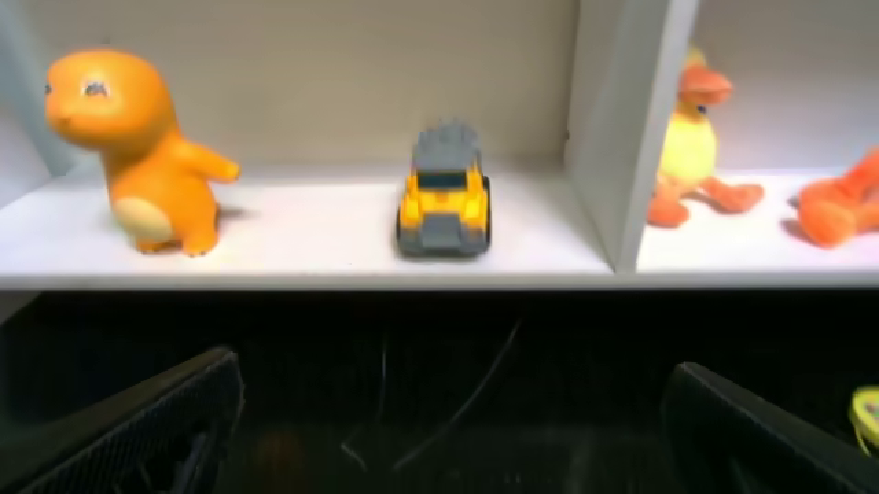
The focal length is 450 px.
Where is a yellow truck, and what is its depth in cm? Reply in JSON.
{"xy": [444, 214], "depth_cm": 27.5}
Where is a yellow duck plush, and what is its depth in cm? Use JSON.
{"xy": [684, 176], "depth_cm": 33.0}
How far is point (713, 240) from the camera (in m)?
0.301
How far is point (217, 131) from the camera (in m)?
0.452
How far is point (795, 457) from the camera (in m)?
0.063
